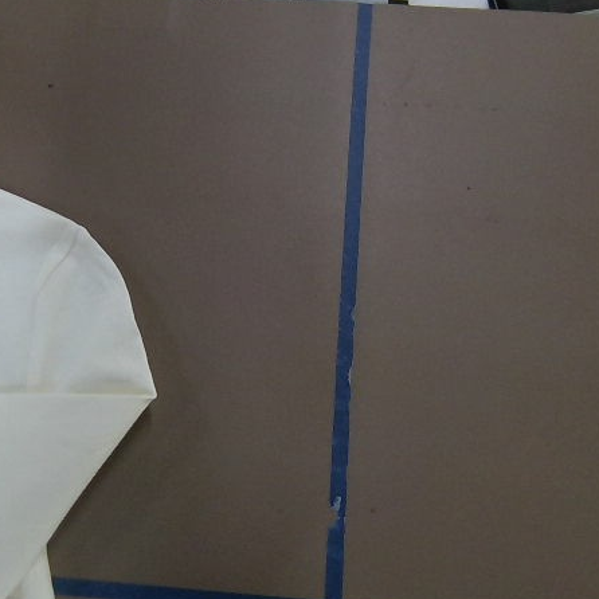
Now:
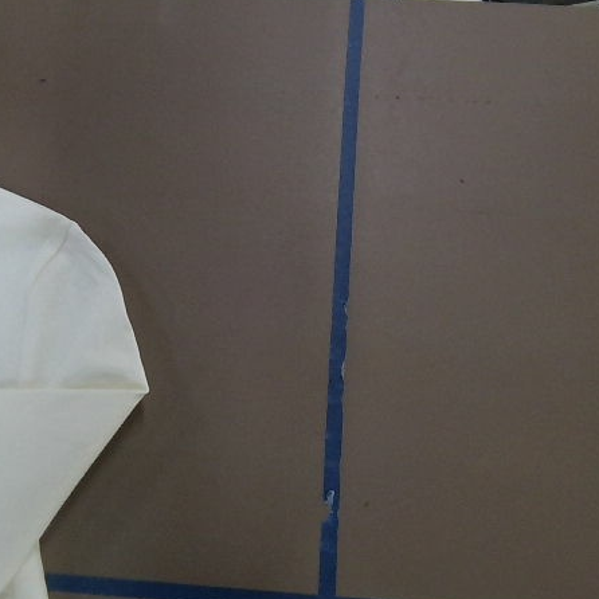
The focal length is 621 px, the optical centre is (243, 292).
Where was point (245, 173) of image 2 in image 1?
[252, 179]
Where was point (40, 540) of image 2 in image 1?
[48, 544]
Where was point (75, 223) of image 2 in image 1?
[84, 229]
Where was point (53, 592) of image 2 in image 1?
[60, 596]
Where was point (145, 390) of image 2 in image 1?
[153, 395]
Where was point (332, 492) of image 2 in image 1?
[339, 498]
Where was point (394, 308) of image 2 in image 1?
[401, 314]
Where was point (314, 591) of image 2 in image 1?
[321, 597]
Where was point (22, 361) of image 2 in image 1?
[30, 366]
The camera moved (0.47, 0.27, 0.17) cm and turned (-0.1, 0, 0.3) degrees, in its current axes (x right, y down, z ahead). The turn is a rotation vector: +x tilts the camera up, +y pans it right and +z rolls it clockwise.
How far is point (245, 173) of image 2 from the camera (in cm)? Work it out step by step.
Match in image 1: (252, 179)
Lens distortion: small
Corrected for the turn = (252, 179) rotated by (0.1, 0, -0.3) degrees = (251, 178)
Shift in x = 251 - 245 = 6 px, too small to triangulate
Depth: about 41.3 cm
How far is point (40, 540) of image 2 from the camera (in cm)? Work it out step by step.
Match in image 1: (48, 544)
Lens distortion: small
Corrected for the turn = (48, 544) rotated by (0.1, 0, -0.3) degrees = (49, 544)
Shift in x = 49 - 40 = 9 px, too small to triangulate
Depth: about 36.5 cm
